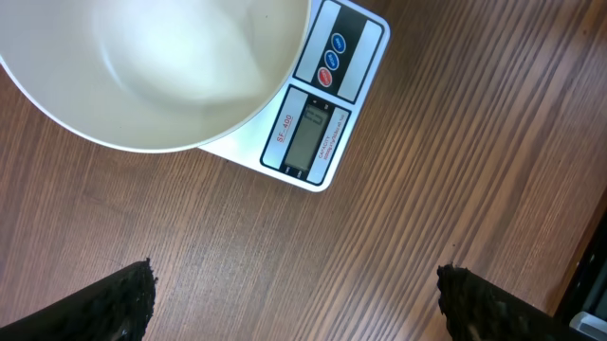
Looking through the camera, the spot at pixel <468, 81> is about 10.7 inches away.
Of the spot at pixel <193, 50> and the spot at pixel <350, 210>, the more distant from the viewpoint is the spot at pixel <350, 210>.
The distance from the spot at pixel <350, 210> to the spot at pixel <299, 108> is 4.0 inches.
